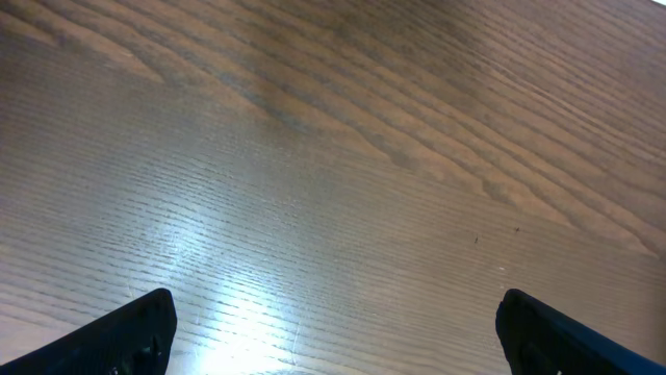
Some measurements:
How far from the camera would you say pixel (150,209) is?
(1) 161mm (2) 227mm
2
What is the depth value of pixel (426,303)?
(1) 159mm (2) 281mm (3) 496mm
2
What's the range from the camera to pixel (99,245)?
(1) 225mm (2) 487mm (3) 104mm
1
